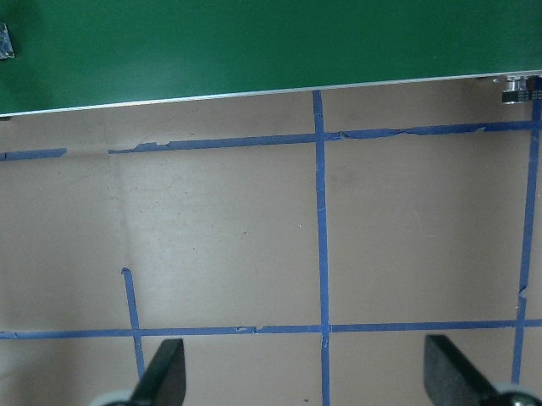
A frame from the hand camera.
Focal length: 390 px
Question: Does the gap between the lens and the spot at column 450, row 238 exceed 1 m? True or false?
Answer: false

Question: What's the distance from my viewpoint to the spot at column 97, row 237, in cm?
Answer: 49.0 cm

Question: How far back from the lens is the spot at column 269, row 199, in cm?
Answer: 46.8 cm

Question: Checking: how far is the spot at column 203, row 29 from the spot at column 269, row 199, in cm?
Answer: 19.7 cm

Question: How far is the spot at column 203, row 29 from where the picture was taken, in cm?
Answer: 36.5 cm

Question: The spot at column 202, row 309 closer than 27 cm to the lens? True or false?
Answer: false

